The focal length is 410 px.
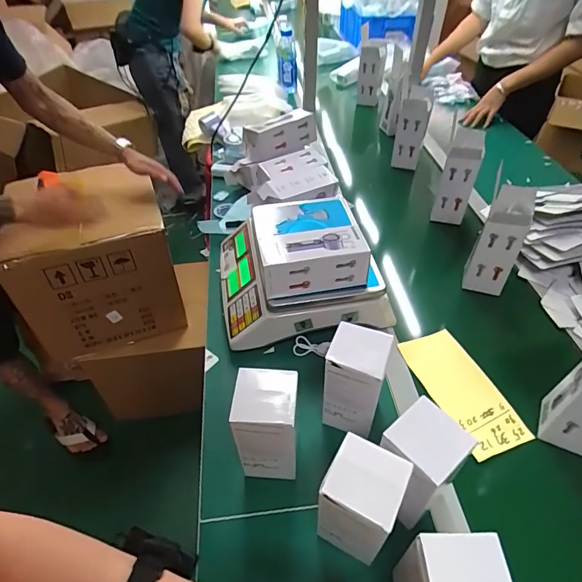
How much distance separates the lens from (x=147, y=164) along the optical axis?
101.6 cm

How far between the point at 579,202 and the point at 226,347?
0.762m

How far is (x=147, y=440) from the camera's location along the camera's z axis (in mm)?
1320

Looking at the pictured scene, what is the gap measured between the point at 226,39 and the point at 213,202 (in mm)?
1262

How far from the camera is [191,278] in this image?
4.906 feet

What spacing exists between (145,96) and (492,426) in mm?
1864

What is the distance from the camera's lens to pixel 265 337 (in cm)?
67.5

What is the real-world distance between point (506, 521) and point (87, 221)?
0.995 metres

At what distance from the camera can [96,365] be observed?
3.860ft

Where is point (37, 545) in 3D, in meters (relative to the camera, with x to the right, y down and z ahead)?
(-0.212, 0.213, 0.340)

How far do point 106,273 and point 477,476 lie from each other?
0.905m

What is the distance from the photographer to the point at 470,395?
2.108ft

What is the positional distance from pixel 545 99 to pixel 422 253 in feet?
2.341

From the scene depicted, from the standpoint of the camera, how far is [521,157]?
1214 millimetres

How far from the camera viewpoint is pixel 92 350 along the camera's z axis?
1.130 m

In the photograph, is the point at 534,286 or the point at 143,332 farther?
the point at 143,332

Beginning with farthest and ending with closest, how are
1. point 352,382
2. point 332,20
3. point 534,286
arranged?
point 332,20, point 534,286, point 352,382

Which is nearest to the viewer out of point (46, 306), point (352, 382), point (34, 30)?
point (352, 382)

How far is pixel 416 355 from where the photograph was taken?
0.702m

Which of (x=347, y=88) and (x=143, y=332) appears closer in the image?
(x=143, y=332)

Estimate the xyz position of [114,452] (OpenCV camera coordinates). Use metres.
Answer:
(-0.569, 0.520, 1.312)

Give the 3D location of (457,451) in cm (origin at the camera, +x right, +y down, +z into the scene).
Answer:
(16.9, 16.3, 41.3)

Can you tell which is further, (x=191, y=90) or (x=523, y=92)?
(x=191, y=90)
